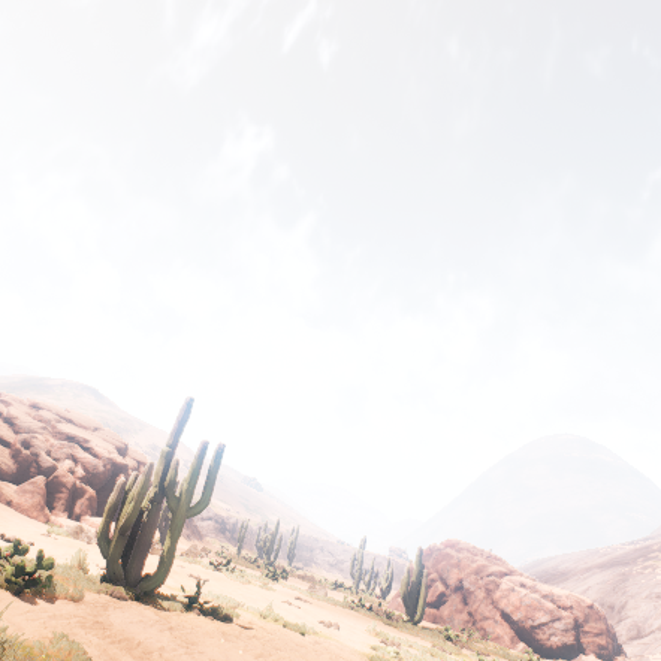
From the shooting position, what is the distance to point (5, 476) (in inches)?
680

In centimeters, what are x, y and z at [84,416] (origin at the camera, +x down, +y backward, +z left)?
(481, -2587, 1390)

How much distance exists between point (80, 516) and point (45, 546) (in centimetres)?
736

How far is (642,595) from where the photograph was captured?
147 feet

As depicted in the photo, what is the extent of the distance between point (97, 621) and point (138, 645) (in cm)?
80

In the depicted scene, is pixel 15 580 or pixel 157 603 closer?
pixel 15 580

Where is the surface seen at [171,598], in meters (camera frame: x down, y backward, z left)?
(5.13, -9.18, 3.11)

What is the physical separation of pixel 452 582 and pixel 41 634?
28414 millimetres

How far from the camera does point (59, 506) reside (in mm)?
17413

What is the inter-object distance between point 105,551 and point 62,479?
11.2 m

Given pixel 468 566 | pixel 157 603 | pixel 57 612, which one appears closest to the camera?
pixel 57 612

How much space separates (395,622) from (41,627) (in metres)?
15.8

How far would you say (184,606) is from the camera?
9425mm

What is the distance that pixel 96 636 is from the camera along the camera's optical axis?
5.55 m

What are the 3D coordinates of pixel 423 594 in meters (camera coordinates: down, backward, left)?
(10.79, -20.63, -3.65)

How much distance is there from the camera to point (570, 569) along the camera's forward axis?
64.5 m

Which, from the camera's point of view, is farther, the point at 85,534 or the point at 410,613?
the point at 410,613

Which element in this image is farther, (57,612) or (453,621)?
(453,621)

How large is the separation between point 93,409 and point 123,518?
77.3 meters

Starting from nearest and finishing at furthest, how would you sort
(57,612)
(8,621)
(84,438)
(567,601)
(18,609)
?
(8,621) → (18,609) → (57,612) → (84,438) → (567,601)

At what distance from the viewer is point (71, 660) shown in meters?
4.48

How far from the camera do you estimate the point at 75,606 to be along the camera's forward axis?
261 inches

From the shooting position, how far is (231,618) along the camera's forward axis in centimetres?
938
